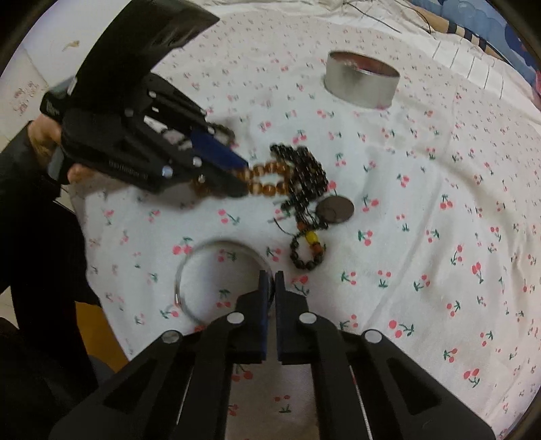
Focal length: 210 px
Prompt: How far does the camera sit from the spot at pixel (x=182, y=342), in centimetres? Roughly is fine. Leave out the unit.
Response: 6

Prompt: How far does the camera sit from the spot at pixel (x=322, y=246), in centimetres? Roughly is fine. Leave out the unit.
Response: 14

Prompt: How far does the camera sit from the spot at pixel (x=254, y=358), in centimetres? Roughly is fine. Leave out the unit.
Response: 7

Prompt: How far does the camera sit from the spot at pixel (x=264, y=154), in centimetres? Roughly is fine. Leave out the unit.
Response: 19

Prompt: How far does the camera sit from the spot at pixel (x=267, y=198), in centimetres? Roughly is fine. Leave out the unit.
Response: 17

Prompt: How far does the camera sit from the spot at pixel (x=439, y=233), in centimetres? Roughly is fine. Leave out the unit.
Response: 12

